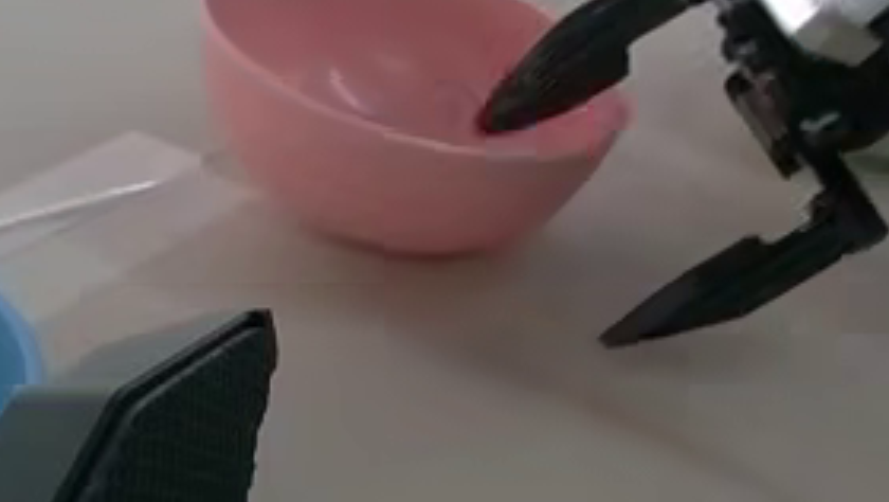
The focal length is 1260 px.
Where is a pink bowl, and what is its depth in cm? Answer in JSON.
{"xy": [350, 58], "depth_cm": 42.6}
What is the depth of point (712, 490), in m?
0.321
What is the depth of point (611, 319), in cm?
38.0
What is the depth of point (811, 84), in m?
0.351
